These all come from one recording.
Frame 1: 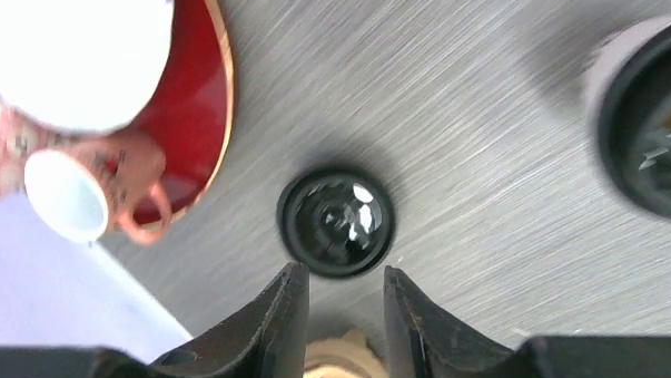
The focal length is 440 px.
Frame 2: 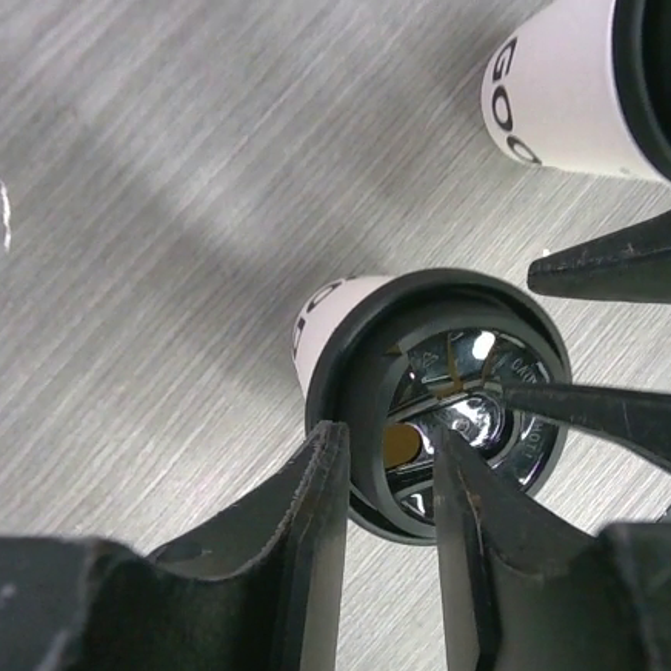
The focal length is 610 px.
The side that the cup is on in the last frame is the right.
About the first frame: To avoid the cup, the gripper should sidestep right.
